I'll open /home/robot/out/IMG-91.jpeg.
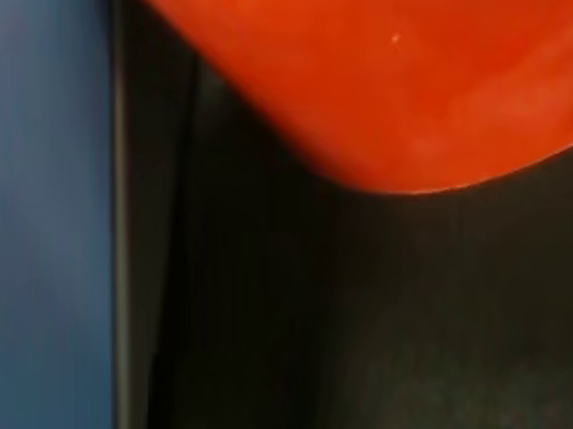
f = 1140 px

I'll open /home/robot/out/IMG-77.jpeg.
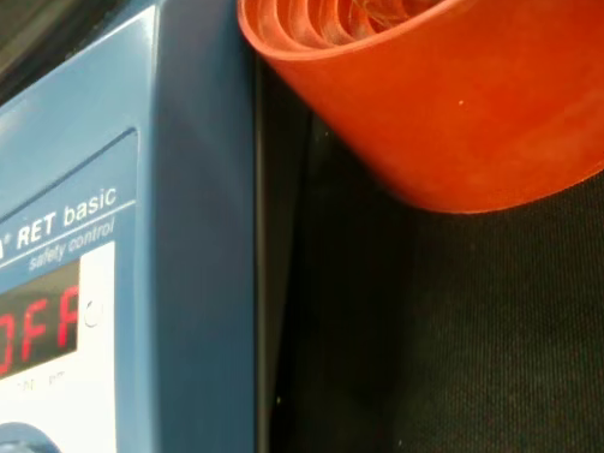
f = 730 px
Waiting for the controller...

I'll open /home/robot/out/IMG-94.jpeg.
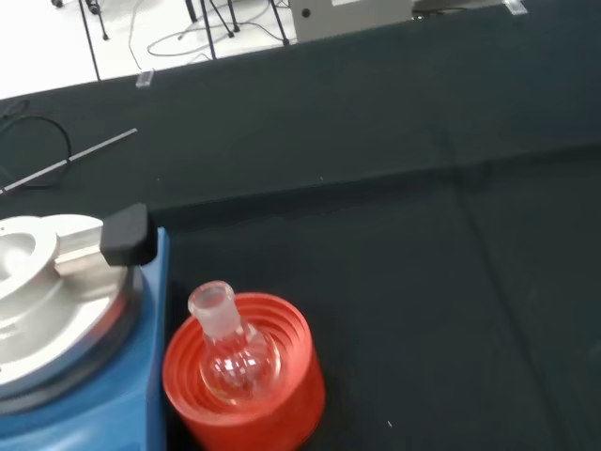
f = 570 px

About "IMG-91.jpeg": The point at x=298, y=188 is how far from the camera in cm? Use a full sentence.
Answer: The z-distance from the camera to the point at x=298, y=188 is 18 cm.
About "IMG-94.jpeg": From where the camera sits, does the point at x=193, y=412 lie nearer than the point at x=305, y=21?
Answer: yes
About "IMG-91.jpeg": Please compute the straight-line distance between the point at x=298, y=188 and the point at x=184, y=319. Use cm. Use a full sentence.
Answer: The actual distance between the point at x=298, y=188 and the point at x=184, y=319 is close to 3 cm.
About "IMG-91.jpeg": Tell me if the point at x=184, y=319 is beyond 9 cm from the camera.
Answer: yes
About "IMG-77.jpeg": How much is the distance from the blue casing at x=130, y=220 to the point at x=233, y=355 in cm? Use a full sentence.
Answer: distance from the blue casing at x=130, y=220 to the point at x=233, y=355 is roughly 3 cm
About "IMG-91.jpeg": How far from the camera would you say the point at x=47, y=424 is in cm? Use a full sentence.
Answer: Looking through the camera, the point at x=47, y=424 is about 13 cm away.
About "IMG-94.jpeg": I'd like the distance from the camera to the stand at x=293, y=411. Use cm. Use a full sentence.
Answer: The z-distance from the camera to the stand at x=293, y=411 is 33 cm.
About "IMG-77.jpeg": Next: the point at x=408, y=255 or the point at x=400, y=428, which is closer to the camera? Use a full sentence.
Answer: Between the point at x=408, y=255 and the point at x=400, y=428, the one closer to the camera is the point at x=400, y=428.
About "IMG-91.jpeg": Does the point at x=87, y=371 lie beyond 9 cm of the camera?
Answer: yes
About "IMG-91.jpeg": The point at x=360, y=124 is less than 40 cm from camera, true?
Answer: yes
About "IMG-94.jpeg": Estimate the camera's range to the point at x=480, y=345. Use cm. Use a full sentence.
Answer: The photo places the point at x=480, y=345 at a depth of 38 cm.
